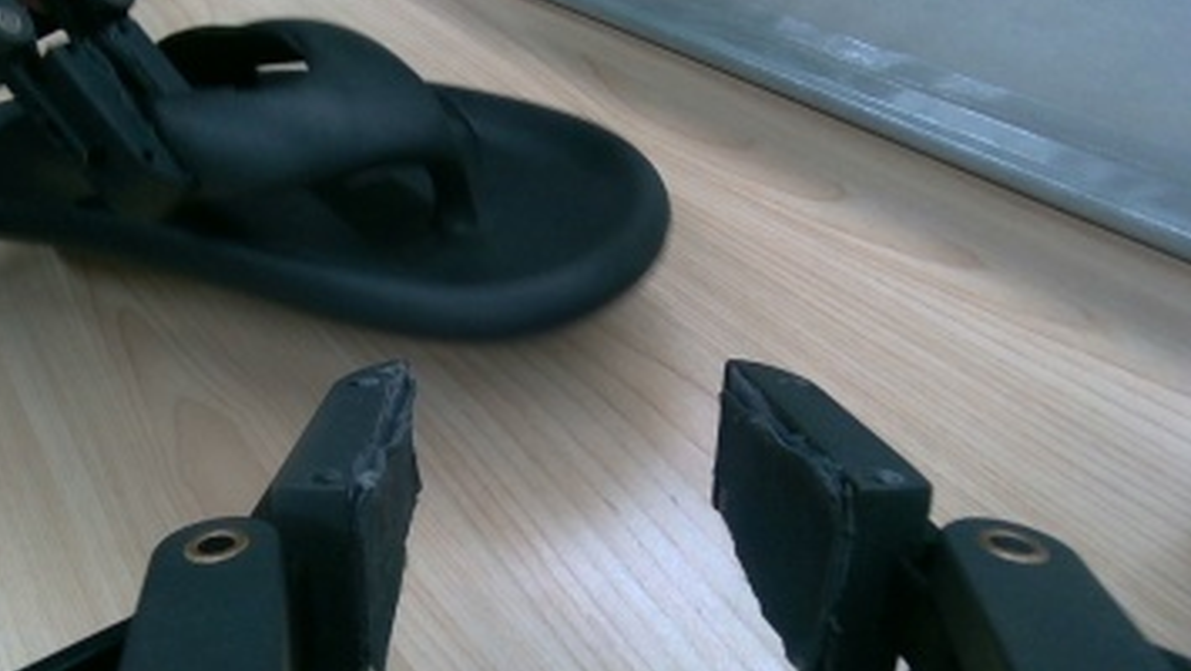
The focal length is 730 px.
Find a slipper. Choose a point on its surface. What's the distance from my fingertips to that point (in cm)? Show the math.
Where the fingertips would meet: at (565, 421), depth: about 11.2 cm
Slipper: at (417, 206), depth: about 21.3 cm
Ahead = object depth - fingertip depth = 21.3 - 11.2 = 10.1 cm
Right of the fingertips: about -3.5 cm
Down from the fingertips: about -5.7 cm
Straight-line distance = sqrt(ahead^2 + right^2 + down^2) = sqrt(10.1^2 + (-3.5)^2 + (-5.7)^2) = 12.1 cm
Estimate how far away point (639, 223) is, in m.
0.204
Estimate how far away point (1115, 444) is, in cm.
18.9
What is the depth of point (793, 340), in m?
0.224
